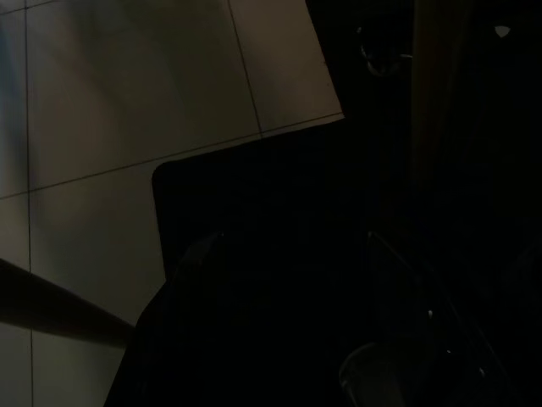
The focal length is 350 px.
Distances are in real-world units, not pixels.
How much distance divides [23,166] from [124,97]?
1.034 ft

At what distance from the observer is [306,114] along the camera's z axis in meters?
0.817

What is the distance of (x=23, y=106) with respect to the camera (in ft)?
3.122

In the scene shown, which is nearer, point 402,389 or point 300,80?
point 402,389

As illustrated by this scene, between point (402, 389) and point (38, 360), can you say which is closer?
point (402, 389)

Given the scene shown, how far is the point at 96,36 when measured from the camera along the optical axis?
0.988m

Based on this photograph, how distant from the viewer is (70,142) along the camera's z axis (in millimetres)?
892

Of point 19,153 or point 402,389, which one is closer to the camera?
point 402,389

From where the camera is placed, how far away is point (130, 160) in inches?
33.48

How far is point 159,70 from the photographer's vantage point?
91.5cm

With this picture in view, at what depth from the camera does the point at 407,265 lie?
81 millimetres

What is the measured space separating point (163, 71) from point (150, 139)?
198 mm

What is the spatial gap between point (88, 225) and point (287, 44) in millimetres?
667

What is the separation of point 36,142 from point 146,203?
372 millimetres

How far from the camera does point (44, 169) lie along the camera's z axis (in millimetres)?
881

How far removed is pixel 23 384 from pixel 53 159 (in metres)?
0.522

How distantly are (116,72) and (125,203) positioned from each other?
37.6 cm

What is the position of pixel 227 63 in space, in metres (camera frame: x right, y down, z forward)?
(-0.114, -0.363, 0.895)

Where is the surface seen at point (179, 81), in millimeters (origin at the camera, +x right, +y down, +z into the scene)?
(-240, -315, 897)

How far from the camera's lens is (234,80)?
0.877 meters

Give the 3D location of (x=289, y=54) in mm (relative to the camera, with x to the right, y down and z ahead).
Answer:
(45, -377, 876)
